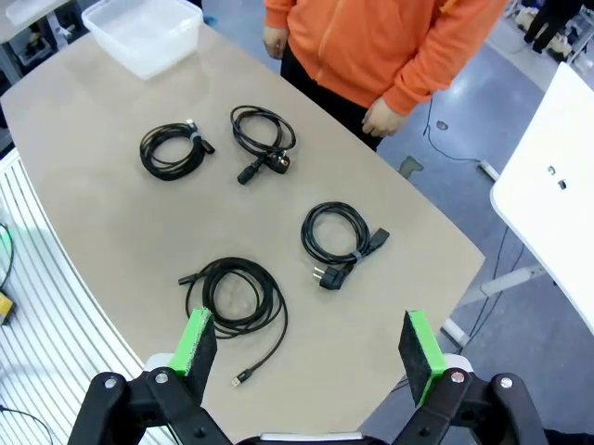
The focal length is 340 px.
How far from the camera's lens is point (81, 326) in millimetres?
610

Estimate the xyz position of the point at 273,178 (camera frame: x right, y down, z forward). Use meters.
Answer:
(-0.048, -0.094, 0.631)

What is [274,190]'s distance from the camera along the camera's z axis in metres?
0.622

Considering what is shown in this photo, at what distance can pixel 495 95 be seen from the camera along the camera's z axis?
2.134 m

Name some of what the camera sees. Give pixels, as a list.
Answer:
- cables (152, 156)

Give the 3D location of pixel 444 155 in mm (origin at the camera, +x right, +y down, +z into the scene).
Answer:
(850, -428, 1824)

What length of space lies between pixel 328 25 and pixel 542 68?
3.156 m

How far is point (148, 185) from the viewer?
0.595 metres

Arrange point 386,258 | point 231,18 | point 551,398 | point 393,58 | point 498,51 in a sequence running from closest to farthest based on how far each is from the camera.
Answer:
1. point 386,258
2. point 393,58
3. point 551,398
4. point 231,18
5. point 498,51

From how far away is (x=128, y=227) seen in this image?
561 millimetres

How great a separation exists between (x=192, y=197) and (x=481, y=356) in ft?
4.982

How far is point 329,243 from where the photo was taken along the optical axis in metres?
0.597

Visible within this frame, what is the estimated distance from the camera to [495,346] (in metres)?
1.430

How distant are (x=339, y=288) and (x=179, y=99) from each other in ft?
1.722

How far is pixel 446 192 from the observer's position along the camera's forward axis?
172.7 cm

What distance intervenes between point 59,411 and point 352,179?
0.816 metres

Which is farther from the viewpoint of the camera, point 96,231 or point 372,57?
point 372,57

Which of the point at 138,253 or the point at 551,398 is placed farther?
the point at 551,398
